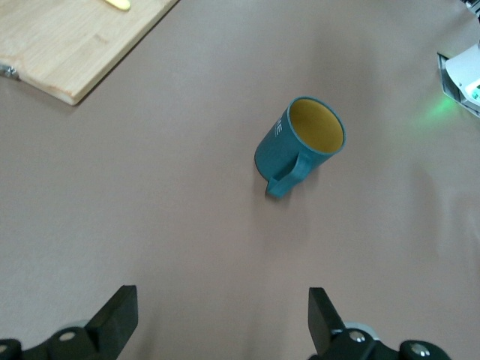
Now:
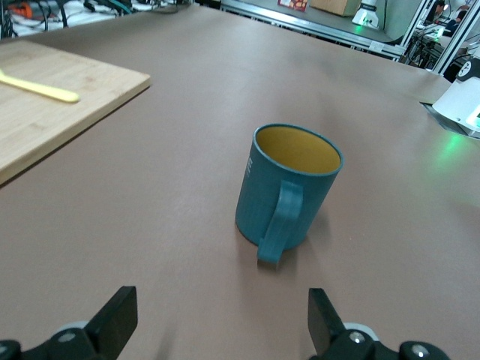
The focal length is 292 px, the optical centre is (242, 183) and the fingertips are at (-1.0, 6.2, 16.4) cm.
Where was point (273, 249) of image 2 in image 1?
[280, 190]
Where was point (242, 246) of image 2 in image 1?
[257, 178]
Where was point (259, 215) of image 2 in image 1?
[276, 164]
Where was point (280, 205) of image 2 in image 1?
[295, 169]
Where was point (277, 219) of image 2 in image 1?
[291, 177]
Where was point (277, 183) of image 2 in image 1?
[295, 151]
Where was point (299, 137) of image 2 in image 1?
[320, 113]
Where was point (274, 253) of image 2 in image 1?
[280, 193]
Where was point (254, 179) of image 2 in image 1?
[279, 141]
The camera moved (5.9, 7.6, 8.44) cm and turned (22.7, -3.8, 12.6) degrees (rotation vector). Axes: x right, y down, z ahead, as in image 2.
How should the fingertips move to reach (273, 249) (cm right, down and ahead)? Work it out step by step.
In image 1: (280, 190)
Lens distortion: small
Corrected for the turn = (280, 190) rotated by (-22.7, 3.8, -12.6) degrees = (319, 301)
Parallax in y = 301 - 249 = 52 px
Pixels from centre = 301 - 183 = 118 px
Depth = (focal length * move down - pixels from centre * move ahead) / parallax = (292 * 7.6 - 118 * 8.44) / 52 = (2219.2 - 995.92) / 52 = 1223.28 / 52 = 23.5 cm
Right of the camera = (x - centre x) * depth / focal length = (273 - 242) * 23.5 / 292 = 2.5 cm
Down from the camera = (y - centre y) * depth / focal length = (249 - 183) * 23.5 / 292 = 5.3 cm
Offset = (right, down, depth) - fingertips = (2.5, 5.3, 23.5) - (-1.0, 6.2, 16.4) = (3.5, -0.9, 7.1) cm
If I closed now, would that point be between the fingertips? no
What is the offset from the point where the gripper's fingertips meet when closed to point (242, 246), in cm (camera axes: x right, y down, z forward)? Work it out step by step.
In image 1: (257, 178)
Lens distortion: small
Corrected for the turn = (257, 178) rotated by (-22.7, 3.8, -12.6) degrees = (290, 293)
Parallax in x = 290 - 242 = 48 px
Pixels from centre = 290 - 242 = 48 px
Depth = (focal length * move right - pixels from centre * move ahead) / parallax = (292 * 5.9 - 48 * 8.44) / 48 = (1722.8 - 405.12) / 48 = 1317.68 / 48 = 27.5 cm
Right of the camera = (x - centre x) * depth / focal length = (242 - 242) * 27.5 / 292 = 0.0 cm
Down from the camera = (y - centre y) * depth / focal length = (246 - 183) * 27.5 / 292 = 5.9 cm
Offset = (right, down, depth) - fingertips = (0.0, 5.9, 27.5) - (-1.0, 6.2, 16.4) = (1.0, -0.3, 11.1) cm
If I closed now, would that point be between the fingertips? no
